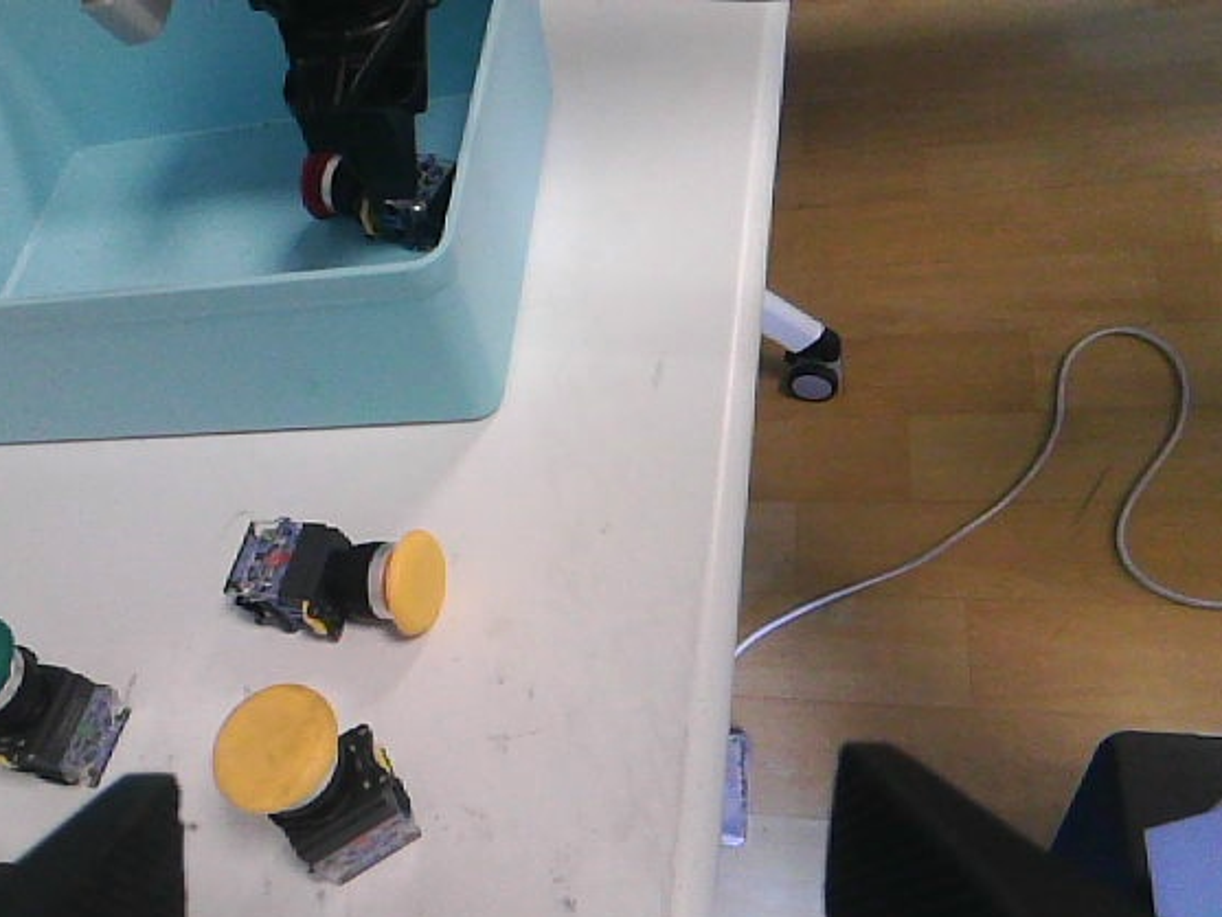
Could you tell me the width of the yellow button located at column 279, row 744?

3.6 cm.

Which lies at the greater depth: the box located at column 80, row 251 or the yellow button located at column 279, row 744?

The box.

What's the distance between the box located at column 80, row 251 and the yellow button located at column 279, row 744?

35.8 cm.

